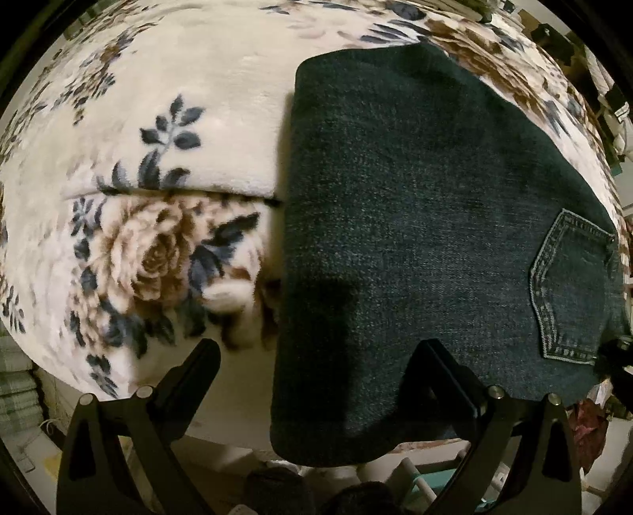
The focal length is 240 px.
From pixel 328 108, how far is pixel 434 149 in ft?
0.230

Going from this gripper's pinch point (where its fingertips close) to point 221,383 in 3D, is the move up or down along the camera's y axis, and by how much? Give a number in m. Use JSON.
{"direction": "down", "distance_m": 0.041}

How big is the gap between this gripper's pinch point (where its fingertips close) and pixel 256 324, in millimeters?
42

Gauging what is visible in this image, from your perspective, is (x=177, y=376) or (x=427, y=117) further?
(x=427, y=117)

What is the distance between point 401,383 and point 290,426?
55 mm

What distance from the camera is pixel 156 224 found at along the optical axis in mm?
149

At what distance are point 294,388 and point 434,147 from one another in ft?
0.509

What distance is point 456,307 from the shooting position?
115 mm

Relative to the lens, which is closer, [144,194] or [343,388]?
[343,388]

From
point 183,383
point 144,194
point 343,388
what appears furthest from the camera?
point 144,194

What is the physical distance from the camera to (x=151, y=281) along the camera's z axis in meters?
0.143

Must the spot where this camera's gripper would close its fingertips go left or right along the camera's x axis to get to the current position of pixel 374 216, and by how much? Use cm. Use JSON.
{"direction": "right", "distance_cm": 2.5}

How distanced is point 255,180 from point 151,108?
126mm

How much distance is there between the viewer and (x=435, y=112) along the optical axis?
127mm

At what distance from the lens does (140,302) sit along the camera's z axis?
0.460 ft

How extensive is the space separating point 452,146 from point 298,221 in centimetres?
11.5

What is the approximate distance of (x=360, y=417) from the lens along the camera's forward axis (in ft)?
0.310

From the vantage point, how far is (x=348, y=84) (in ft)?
0.365

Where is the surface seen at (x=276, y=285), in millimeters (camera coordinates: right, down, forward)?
(-26, 10, 149)

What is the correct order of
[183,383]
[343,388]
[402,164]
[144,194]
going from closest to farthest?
[183,383] < [343,388] < [402,164] < [144,194]

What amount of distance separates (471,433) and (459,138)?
0.169m

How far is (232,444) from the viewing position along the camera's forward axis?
0.138 metres

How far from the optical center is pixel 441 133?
12.7 cm

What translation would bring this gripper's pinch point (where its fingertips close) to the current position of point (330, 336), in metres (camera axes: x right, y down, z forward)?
(0.005, -0.007, -0.032)

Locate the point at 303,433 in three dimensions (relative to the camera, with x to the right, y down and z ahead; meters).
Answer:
(-0.007, 0.073, 0.091)

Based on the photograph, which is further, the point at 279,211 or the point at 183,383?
the point at 279,211

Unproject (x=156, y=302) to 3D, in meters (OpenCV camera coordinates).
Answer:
(-0.114, 0.023, 0.142)
